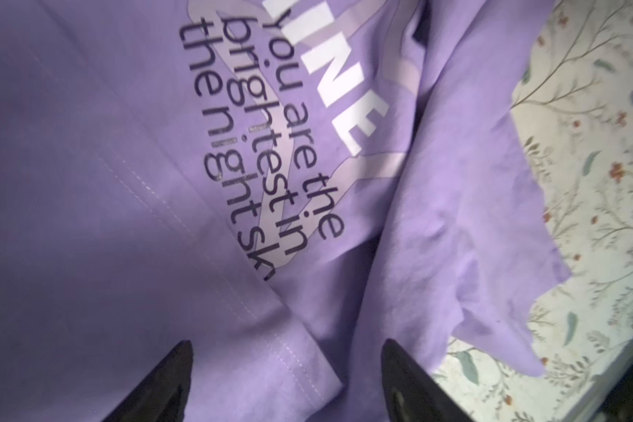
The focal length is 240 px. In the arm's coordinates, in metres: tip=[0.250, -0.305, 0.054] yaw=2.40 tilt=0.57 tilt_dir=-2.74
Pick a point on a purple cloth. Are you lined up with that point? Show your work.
Purple cloth: pixel (146, 218)
Going straight down, the gripper lands at: (264, 320)
Error right in the image ≈ -0.058 m
Error up in the image ≈ 0.051 m
Image right, in the arm's axes = (cos(yaw), sin(yaw)) = (cos(2.40), sin(2.40)) = (-0.737, 0.675)
Image up, in the arm's axes = (-sin(yaw), cos(yaw)) = (-0.675, -0.737)
Move = error right × image right + error up × image up = -0.058 × (-0.737, 0.675) + 0.051 × (-0.675, -0.737) = (0.008, -0.077) m
New position = tip + move = (0.250, -0.305) + (0.008, -0.077) = (0.258, -0.382) m
Length of the move = √(0.008² + (-0.077)²) = 0.077 m
Lined up (within 0.02 m)? 0.077 ≥ 0.02, so no
